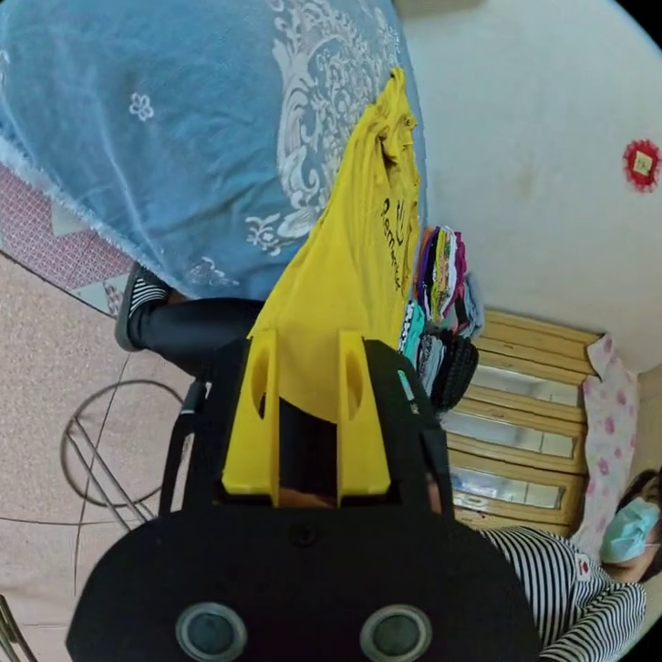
Question: Find the real distance, not the image one, between the point at <208, 244> and the point at <429, 228>.
Answer: 166 centimeters

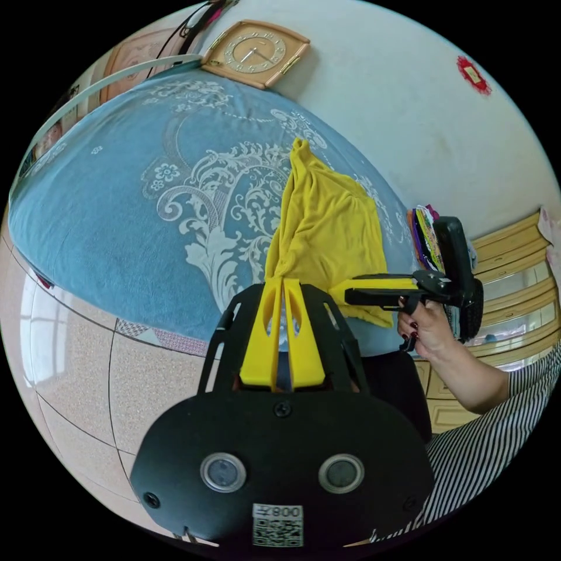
Question: Find the real distance, not the image one, between the point at <160, 389> and the point at <191, 300>.
Answer: 89 centimeters

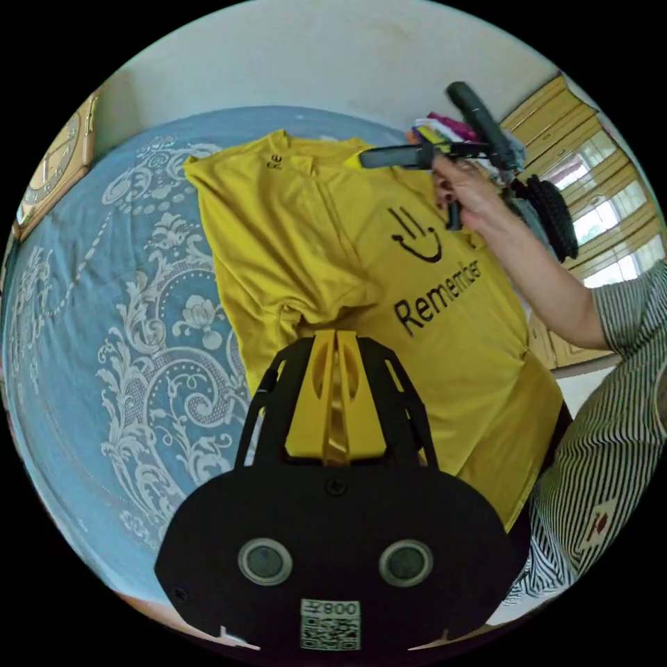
Question: Find the real distance, not the image one, between the point at <174, 301> and the point at <368, 199>.
Answer: 44 centimeters

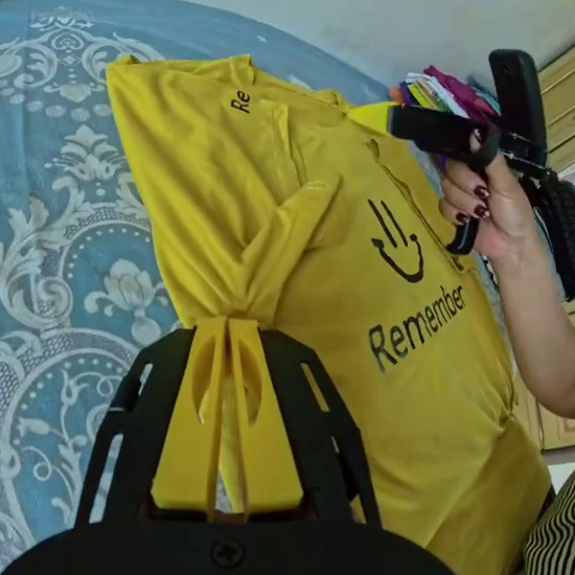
Question: Find the real distance, not the image one, between the point at <334, 82> and the point at <447, 512>.
Answer: 109 centimeters

